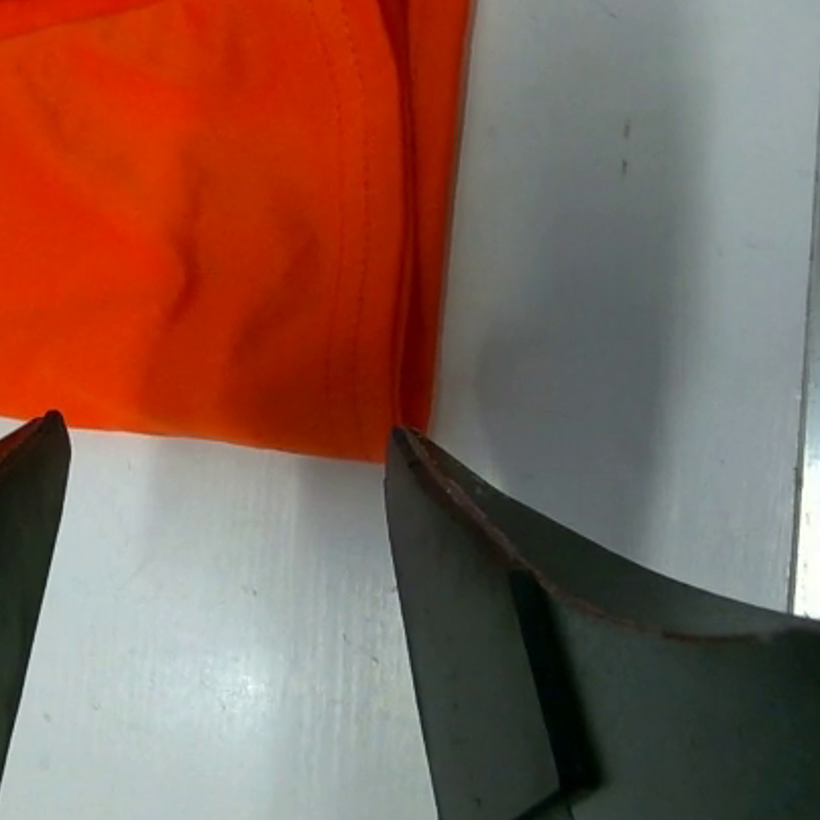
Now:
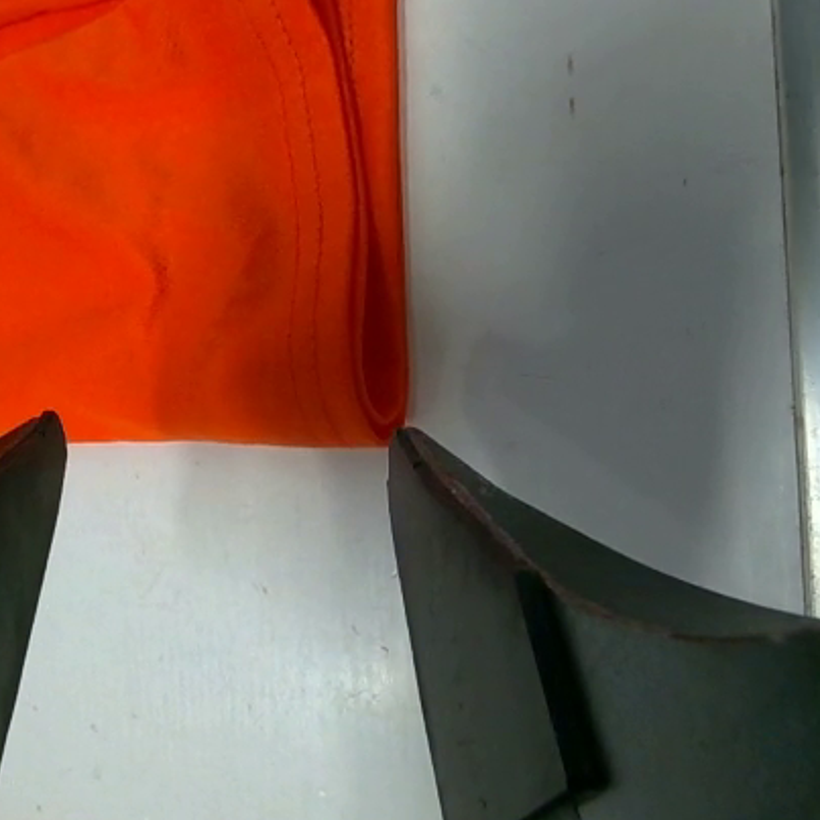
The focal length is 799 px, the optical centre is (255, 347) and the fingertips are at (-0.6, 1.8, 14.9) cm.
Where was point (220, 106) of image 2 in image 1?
[273, 115]
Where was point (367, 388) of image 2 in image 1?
[401, 408]
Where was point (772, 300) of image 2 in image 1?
[787, 371]
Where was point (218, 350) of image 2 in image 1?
[245, 353]
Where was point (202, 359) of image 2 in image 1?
[226, 359]
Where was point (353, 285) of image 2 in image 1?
[397, 308]
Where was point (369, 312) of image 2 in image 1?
[408, 335]
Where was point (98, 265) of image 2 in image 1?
[120, 253]
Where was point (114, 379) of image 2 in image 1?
[123, 368]
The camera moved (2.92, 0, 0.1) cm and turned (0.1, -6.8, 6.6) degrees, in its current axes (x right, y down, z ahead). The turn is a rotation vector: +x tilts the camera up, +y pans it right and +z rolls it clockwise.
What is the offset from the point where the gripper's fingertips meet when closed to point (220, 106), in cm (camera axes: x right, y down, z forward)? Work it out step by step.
In image 1: (273, 115)
Lens distortion: small
Corrected for the turn = (273, 115) rotated by (-0.1, 6.8, -6.6) degrees = (341, 109)
Parallax in x = 341 - 220 = 121 px
Pixels from centre = 341 - 255 = 86 px
Depth = (focal length * move right - pixels from centre * move ahead) / parallax = (799 * 2.92 - 86 * 0.1) / 121 = (2333.08 - 8.6) / 121 = 2324.48 / 121 = 19.2 cm
Right of the camera = (x - centre x) * depth / focal length = (220 - 255) * 19.2 / 799 = -0.8 cm
Down from the camera = (y - centre y) * depth / focal length = (106 - 347) * 19.2 / 799 = -5.8 cm
Offset = (right, down, depth) - fingertips = (-0.8, -5.8, 19.2) - (-0.6, 1.8, 14.9) = (-0.2, -7.6, 4.3) cm
Is that point where the fingertips would close? no
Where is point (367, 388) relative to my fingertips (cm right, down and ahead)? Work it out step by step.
In image 1: (401, 408)
Lens distortion: small
Corrected for the turn = (401, 408) rotated by (-0.1, 6.8, -6.6) degrees = (508, 388)
Parallax in x = 508 - 367 = 141 px
Pixels from centre = 508 - 255 = 253 px
Depth = (focal length * move right - pixels from centre * move ahead) / parallax = (799 * 2.92 - 253 * 0.1) / 141 = (2333.08 - 25.3) / 141 = 2307.78 / 141 = 16.4 cm
Right of the camera = (x - centre x) * depth / focal length = (367 - 255) * 16.4 / 799 = 2.3 cm
Down from the camera = (y - centre y) * depth / focal length = (388 - 347) * 16.4 / 799 = 0.8 cm
Offset = (right, down, depth) - fingertips = (2.3, 0.8, 16.4) - (-0.6, 1.8, 14.9) = (2.9, -1.0, 1.5) cm
Is that point where the fingertips would close? no
